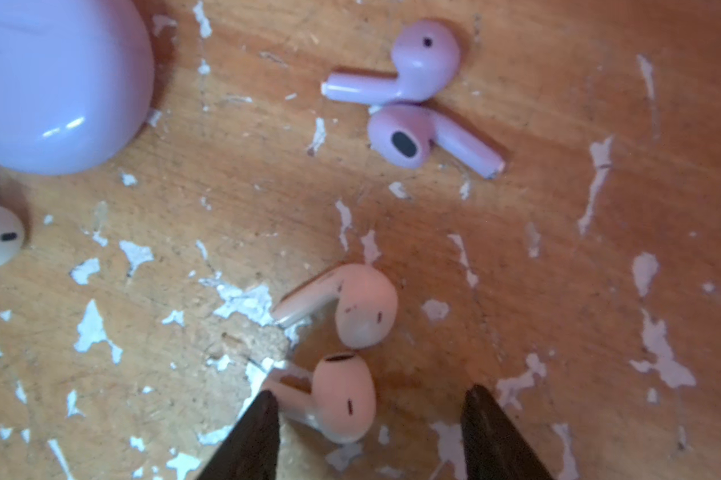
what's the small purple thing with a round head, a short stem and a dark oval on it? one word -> Earbud
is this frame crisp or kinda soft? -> It's kinda soft, with a slightly hazy, blurry look overall.
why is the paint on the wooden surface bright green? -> It isn't green, the paint flecks on the wood are whitish.
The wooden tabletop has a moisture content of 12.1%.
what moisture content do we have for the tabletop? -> The tabletop's moisture content is 12.1%.
How far is the closed lilac case near 38,56 from where the fingertips are? Roughly is fine. -> 11 centimetres
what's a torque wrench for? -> It tightens a fastener to a set torque.
